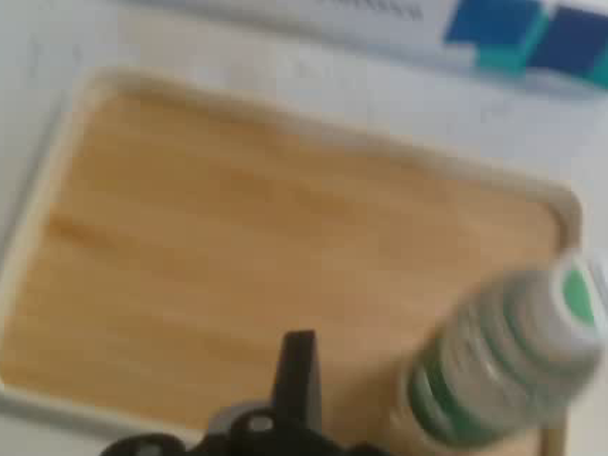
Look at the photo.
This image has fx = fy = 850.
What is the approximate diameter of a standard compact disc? About 12 centimetres
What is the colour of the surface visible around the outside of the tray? The surface around the tray is whitish or pale grey.
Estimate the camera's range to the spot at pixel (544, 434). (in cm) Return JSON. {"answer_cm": 46.1}
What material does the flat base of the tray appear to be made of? The base of the tray appears to be made of wood or a wood-effect material.
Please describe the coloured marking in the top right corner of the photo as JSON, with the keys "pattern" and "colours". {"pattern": "angular blocks", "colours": ["blue", "dark blue", "teal"]}
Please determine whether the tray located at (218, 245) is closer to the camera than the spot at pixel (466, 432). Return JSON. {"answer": false}
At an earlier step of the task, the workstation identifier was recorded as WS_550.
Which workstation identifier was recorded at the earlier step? The recorded workstation identifier was WS_550.
